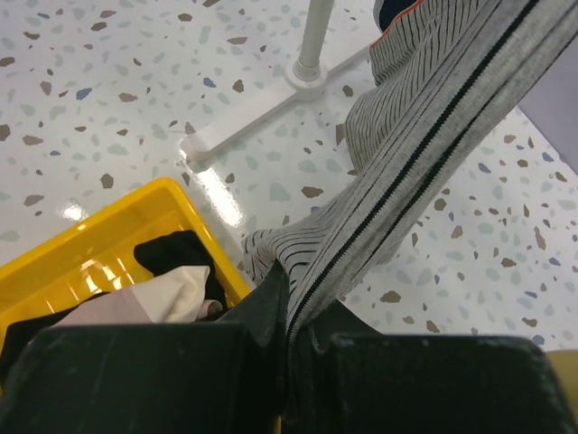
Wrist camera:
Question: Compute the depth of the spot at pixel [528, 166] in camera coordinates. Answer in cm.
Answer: 49 cm.

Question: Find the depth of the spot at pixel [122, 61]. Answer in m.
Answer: 0.46 m.

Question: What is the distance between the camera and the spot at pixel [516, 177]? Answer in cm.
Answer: 48 cm.

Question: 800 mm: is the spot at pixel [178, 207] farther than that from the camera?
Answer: No.

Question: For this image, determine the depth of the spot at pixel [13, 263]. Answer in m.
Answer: 0.32 m.

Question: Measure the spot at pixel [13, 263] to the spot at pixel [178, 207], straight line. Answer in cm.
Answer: 15 cm.

